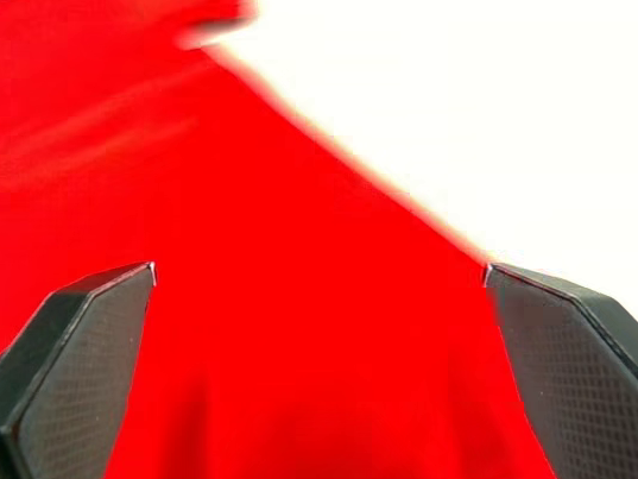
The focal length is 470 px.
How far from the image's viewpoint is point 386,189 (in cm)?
16.8

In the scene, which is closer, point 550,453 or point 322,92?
point 550,453

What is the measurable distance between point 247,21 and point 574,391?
8.98 inches

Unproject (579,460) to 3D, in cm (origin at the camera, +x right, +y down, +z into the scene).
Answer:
(4.0, 3.4, 7.3)

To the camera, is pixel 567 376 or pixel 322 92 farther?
pixel 322 92

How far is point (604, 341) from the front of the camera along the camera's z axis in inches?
2.63

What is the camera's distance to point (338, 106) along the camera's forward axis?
0.193m

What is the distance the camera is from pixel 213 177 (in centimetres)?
19.3

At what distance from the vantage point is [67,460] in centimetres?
6.1

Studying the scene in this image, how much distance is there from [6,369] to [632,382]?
81 millimetres

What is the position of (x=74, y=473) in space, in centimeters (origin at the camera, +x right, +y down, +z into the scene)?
(-3.4, 3.3, 6.3)

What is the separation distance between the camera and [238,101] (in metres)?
0.210

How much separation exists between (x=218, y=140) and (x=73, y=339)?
5.91 inches

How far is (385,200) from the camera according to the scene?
0.166m

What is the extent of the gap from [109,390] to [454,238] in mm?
111

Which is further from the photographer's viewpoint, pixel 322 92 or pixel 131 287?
pixel 322 92

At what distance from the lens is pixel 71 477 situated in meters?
0.063

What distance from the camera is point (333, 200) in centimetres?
17.2

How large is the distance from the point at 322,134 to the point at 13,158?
0.158 metres

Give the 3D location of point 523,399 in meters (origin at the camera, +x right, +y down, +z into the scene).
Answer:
(0.039, 0.031, 0.091)

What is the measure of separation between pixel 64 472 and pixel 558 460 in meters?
0.076
